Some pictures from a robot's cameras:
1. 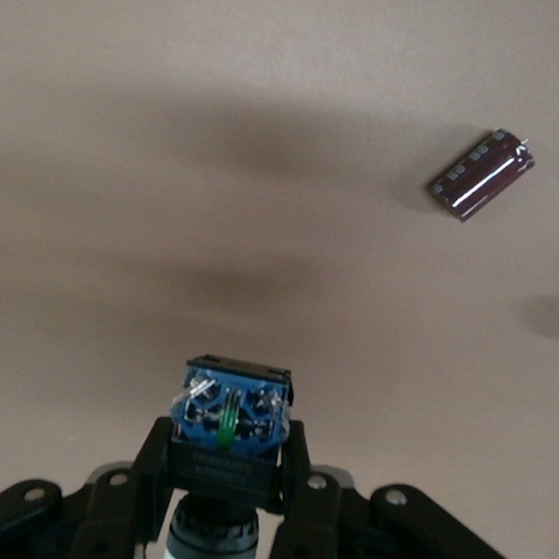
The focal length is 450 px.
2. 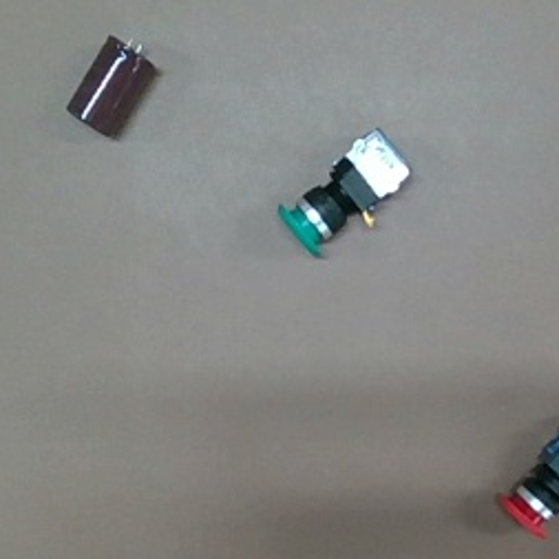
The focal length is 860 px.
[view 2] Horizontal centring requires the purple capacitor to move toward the right.
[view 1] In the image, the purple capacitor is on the right.
